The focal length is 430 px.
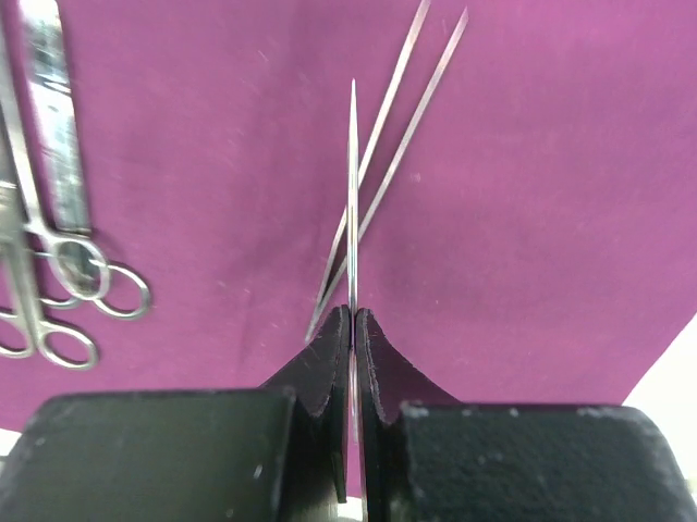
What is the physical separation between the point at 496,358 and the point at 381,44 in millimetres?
137

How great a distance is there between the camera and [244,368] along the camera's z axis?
0.199 metres

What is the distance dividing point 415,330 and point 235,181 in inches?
3.76

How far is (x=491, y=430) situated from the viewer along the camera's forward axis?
0.032 meters

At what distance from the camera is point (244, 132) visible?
0.145m

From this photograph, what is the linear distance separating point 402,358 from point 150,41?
12.2 centimetres

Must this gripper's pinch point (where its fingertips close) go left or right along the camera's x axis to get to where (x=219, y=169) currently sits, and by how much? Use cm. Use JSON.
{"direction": "left", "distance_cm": 4.8}

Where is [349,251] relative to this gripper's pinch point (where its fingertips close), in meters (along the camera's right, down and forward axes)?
(-0.002, -0.024, 0.014)

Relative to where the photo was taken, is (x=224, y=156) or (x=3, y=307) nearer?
(x=224, y=156)

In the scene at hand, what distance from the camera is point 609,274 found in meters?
0.169

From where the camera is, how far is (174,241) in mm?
167

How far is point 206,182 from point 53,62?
0.058 metres

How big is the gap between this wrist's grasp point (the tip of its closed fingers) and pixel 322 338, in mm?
36

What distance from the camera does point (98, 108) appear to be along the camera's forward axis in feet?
0.466

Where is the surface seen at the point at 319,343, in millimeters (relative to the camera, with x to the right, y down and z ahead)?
(-10, 19, 110)

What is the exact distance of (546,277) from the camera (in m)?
0.171

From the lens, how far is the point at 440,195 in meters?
0.154

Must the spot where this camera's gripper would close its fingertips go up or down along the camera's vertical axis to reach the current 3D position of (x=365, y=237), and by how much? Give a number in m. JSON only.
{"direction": "up", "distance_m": 0.029}

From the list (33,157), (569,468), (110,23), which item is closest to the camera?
(569,468)

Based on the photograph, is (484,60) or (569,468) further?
(484,60)

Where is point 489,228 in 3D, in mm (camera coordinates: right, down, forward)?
(50, -15, 161)

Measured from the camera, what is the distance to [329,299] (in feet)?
0.586

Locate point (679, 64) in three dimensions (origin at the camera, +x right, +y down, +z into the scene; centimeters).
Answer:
(9.9, -6.3, 13.1)

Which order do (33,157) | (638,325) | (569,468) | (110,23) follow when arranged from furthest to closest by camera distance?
1. (638,325)
2. (33,157)
3. (110,23)
4. (569,468)

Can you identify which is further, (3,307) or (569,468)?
(3,307)

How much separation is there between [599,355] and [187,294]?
0.182m

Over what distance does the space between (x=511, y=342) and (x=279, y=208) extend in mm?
115
